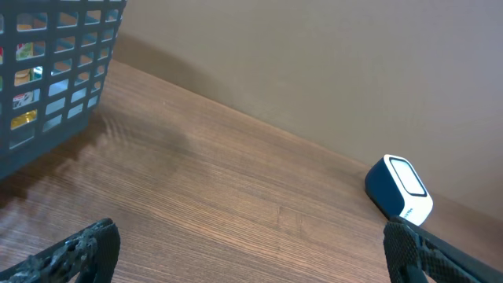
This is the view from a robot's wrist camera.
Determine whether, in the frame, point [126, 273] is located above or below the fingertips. In the frame, point [126, 273] is below the fingertips.
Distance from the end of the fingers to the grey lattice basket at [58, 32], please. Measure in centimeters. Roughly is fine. Close to 24cm.
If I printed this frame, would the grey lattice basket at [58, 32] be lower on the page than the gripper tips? No.
